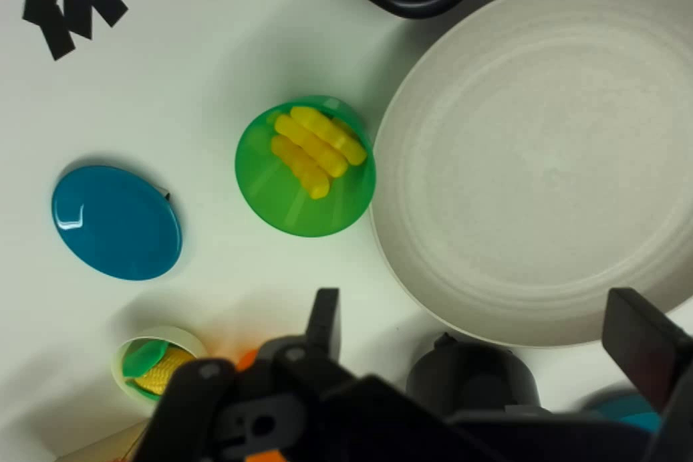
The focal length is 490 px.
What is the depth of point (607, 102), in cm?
31.1
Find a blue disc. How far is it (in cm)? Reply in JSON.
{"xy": [113, 212], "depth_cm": 37.0}
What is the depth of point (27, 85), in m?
0.332
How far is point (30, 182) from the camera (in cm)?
36.8
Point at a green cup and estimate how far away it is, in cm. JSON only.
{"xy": [309, 218], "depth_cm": 29.5}
